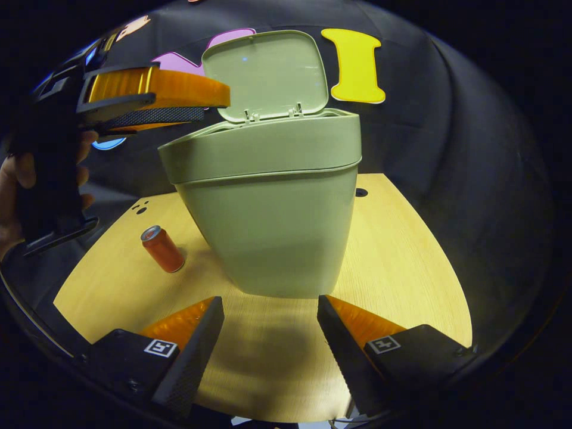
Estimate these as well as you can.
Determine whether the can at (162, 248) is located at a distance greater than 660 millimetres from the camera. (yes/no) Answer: No
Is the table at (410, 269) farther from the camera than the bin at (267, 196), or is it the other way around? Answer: The table
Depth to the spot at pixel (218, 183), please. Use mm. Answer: ~160 millimetres
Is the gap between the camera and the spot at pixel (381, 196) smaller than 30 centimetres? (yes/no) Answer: No
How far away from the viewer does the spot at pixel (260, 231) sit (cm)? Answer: ~19.2 centimetres
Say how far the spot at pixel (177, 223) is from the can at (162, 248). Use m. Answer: ~0.240 metres
